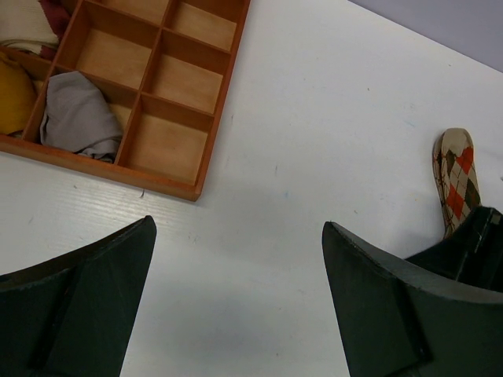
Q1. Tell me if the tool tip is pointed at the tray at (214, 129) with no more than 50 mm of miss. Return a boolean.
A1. false

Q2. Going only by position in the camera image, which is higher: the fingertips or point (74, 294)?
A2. the fingertips

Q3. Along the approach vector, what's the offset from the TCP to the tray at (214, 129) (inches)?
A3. 7.3

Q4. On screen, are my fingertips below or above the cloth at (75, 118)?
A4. below

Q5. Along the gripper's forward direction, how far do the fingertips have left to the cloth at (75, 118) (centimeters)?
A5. 16.1

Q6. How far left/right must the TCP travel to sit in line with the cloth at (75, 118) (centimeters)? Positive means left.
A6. 16.8

